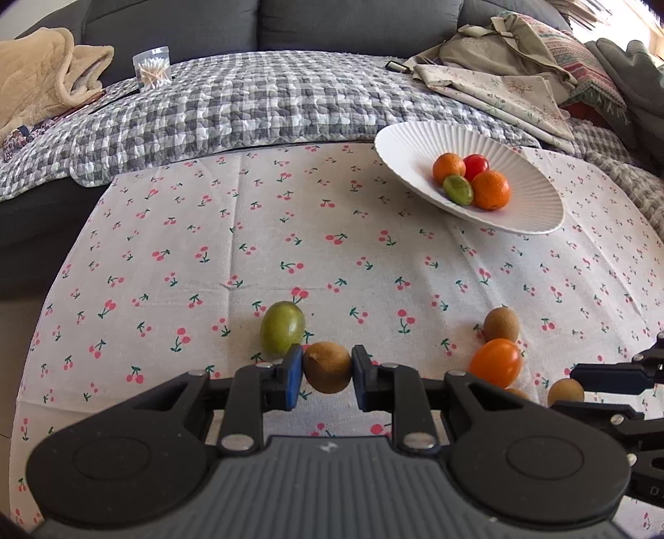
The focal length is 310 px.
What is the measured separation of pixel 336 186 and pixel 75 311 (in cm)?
27.6

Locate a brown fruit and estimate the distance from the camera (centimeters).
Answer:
(327,367), 13.3 centimeters

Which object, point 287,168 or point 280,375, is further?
point 287,168

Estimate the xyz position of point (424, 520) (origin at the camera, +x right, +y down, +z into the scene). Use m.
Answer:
(0.016, 0.040, 0.038)

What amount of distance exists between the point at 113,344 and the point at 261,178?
0.735ft

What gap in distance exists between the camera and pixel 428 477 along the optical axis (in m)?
0.048

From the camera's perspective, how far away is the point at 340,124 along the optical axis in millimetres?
361

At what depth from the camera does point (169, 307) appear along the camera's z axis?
0.207 meters

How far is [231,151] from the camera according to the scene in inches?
14.08

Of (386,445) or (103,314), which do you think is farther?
(103,314)

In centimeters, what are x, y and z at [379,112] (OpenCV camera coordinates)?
(7.0, -22.4, 37.0)

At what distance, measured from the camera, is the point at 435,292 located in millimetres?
223

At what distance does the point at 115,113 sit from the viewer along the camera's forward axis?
1.106 feet

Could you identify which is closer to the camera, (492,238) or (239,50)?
(492,238)

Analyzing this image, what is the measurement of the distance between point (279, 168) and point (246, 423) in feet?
1.020

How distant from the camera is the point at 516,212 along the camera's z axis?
0.270 m

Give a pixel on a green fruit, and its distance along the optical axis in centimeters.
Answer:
(282, 334), 17.8 centimeters

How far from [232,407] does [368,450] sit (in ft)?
0.128

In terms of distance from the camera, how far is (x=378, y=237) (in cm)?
26.0

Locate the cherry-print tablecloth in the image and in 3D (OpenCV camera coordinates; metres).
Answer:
[291,232], at (-0.032, -0.039, 0.263)
